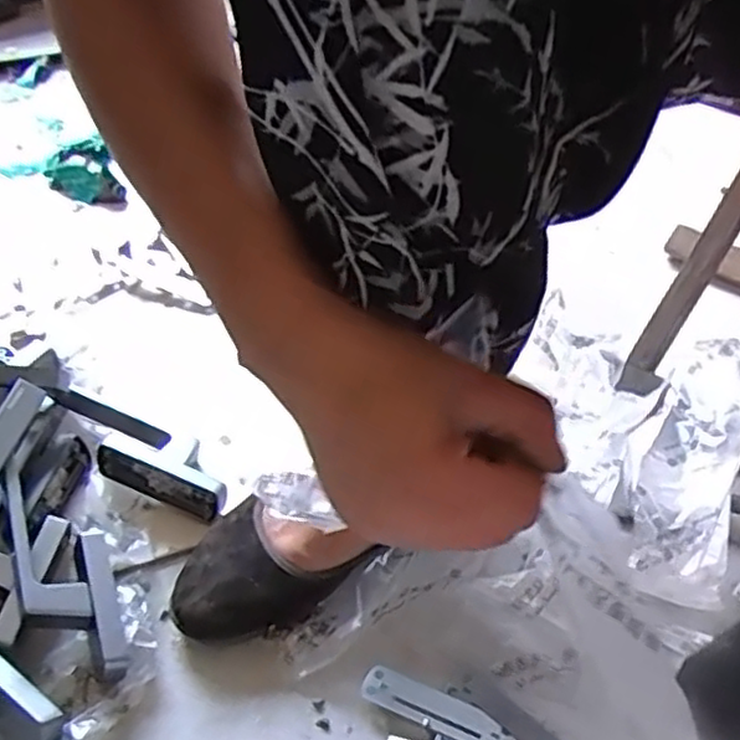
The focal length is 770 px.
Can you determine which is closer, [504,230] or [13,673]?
[504,230]

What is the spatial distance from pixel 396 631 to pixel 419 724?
2.47 inches

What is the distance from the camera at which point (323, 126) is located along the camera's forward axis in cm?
25.8

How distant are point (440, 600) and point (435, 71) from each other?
1.137 ft

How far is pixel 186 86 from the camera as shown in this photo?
32.3 cm

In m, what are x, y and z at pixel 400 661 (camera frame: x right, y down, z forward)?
(0.019, 0.188, 0.472)

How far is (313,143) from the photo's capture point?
0.27m

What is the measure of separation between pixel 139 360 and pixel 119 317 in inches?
2.55

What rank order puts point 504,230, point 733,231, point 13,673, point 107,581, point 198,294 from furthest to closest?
point 198,294
point 733,231
point 107,581
point 13,673
point 504,230

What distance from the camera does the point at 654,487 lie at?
0.53 metres

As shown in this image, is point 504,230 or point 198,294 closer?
point 504,230

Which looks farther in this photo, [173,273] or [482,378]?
[173,273]

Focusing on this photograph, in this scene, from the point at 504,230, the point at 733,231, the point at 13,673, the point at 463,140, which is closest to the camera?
the point at 463,140

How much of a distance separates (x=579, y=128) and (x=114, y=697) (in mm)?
401

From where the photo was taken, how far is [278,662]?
1.545 feet

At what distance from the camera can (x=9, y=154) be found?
99.1 cm

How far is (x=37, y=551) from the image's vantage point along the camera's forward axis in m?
0.49

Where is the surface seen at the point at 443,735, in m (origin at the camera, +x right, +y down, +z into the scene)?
(0.044, 0.218, 0.431)

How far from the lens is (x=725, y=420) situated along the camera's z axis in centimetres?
55.6

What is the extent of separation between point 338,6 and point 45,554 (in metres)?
0.41

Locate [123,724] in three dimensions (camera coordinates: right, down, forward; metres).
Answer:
(-0.152, 0.218, 0.442)

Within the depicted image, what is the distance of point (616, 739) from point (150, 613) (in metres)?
0.31

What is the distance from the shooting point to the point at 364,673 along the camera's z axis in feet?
1.52
